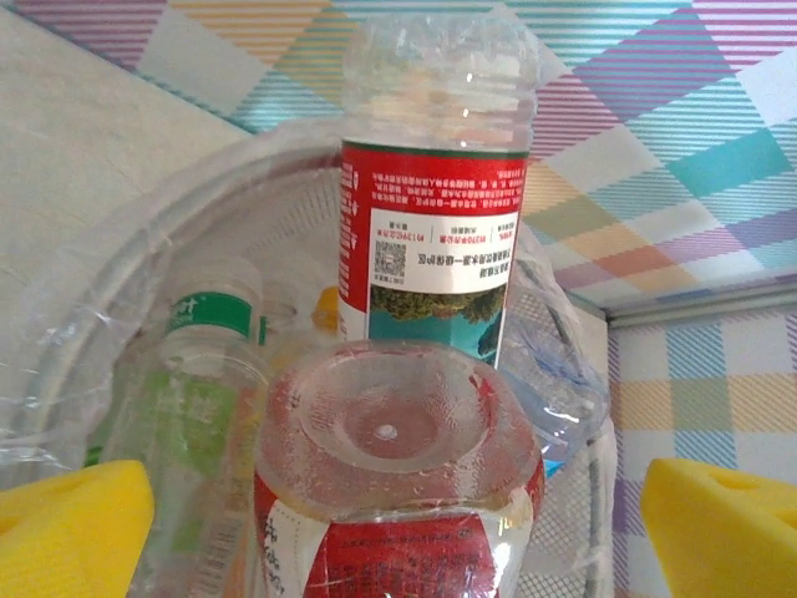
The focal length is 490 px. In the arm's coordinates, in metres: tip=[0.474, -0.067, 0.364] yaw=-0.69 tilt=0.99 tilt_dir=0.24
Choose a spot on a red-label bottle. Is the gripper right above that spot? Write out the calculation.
Red-label bottle: pixel (396, 492)
Where the gripper would land: (378, 484)
Offset right in the image ≈ 0.003 m
Offset up in the image ≈ -0.002 m
Image right, in the arm's axes = (cos(yaw), sin(yaw)) = (cos(-0.69), sin(-0.69)) = (0.771, -0.637)
Image up, in the arm's axes = (-sin(yaw), cos(yaw)) = (0.637, 0.771)
Move = offset right * image right + offset up * image up = 0.003 * (0.771, -0.637) + (-0.002) * (0.637, 0.771) = (0.001, -0.003) m
New position = tip + move = (0.474, -0.067) + (0.001, -0.003) = (0.475, -0.070) m
Length of the move = sqrt(0.001^2 + (-0.003)^2) = 0.003 m
Lined up (within 0.02 m)? 0.003 < 0.02, so yes
